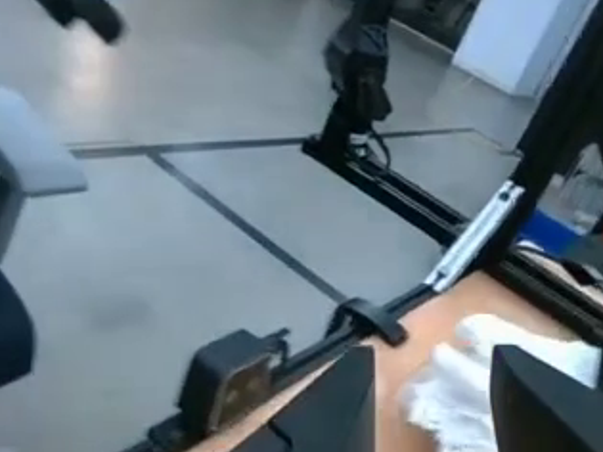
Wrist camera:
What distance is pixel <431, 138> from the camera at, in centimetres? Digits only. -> 401.8
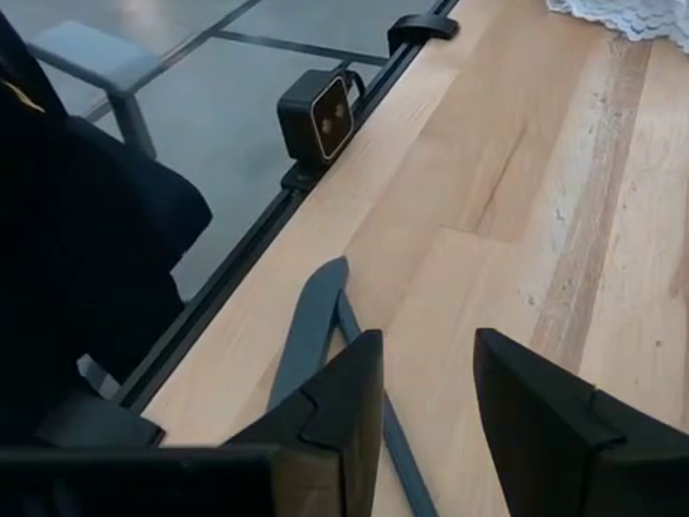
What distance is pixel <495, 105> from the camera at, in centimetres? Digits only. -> 36.3
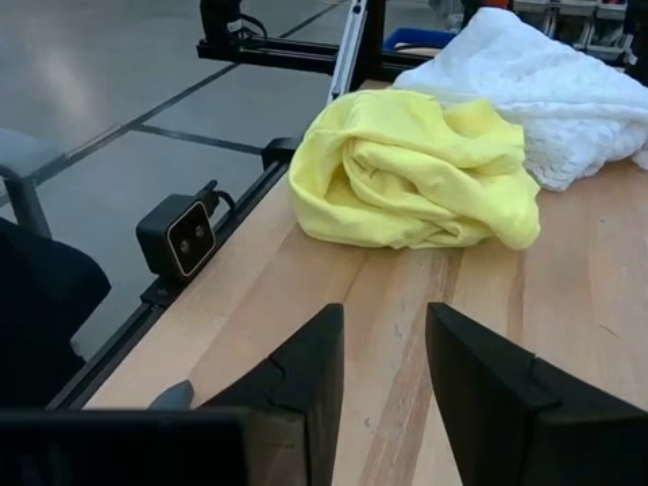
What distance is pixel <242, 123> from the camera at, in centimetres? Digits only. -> 237.1
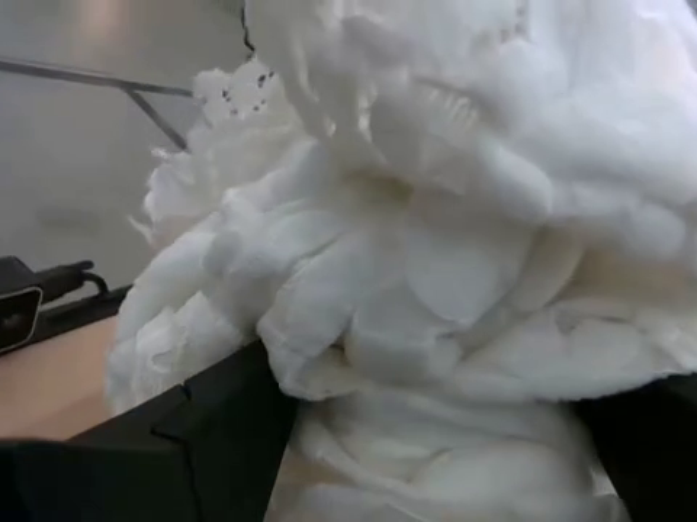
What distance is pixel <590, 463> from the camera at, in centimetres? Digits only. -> 8.5
